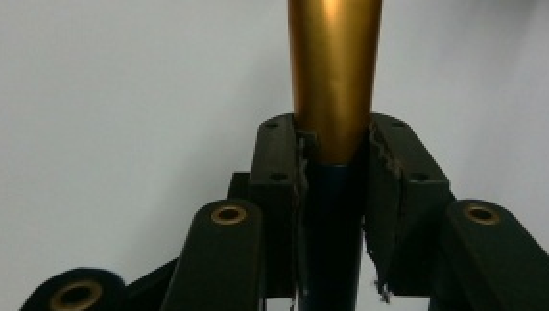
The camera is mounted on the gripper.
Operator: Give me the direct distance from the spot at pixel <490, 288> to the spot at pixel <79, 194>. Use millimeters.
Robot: Around 239mm
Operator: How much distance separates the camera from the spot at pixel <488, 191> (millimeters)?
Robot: Around 226mm
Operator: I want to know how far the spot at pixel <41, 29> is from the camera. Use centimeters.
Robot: Around 31.5cm
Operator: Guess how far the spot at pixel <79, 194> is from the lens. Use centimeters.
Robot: Around 24.5cm
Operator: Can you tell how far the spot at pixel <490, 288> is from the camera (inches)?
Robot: Around 1.9in
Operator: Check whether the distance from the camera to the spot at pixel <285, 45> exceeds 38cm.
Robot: No
